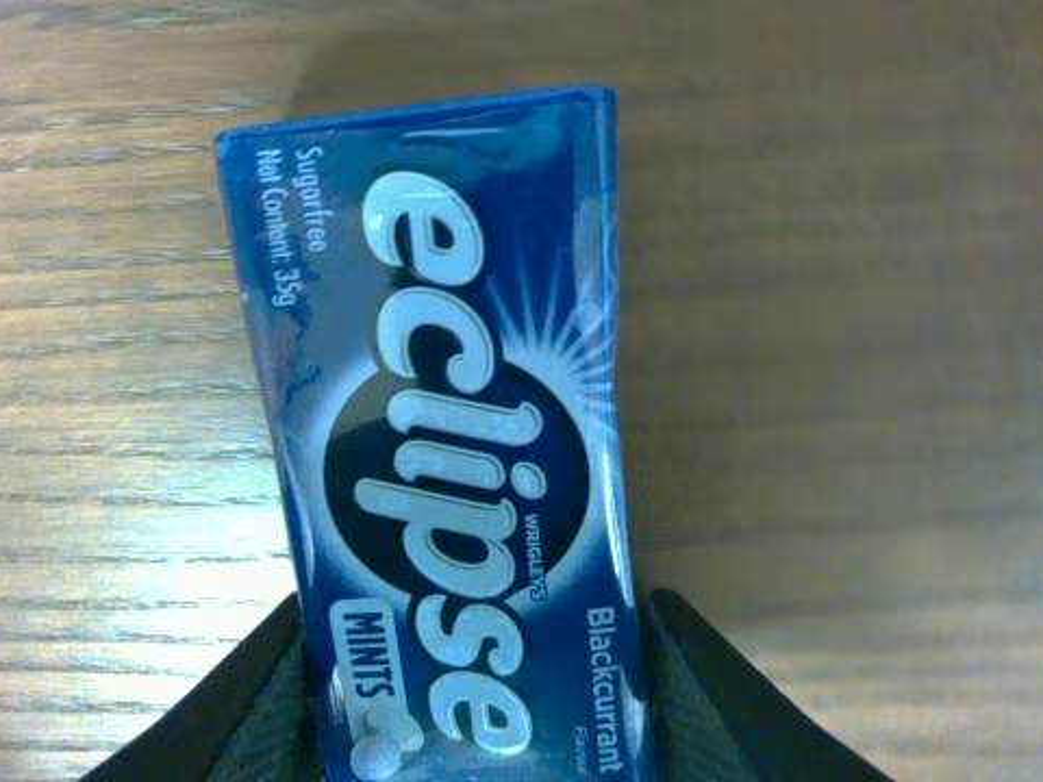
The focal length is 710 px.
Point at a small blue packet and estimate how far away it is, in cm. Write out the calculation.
Position in the image: (424, 213)
Endpoints: (277, 452), (615, 432)
Apparent span = sqrt((615 - 277)^2 + (452 - 432)^2) = 339 px
Physical span ≈ 3.5 cm
Depth = focal length * physical span / apparent span = 710 * 3.5 / 339 = 7.3 cm
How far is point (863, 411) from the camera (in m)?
0.091
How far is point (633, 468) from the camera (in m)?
0.094
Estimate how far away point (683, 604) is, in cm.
8.6
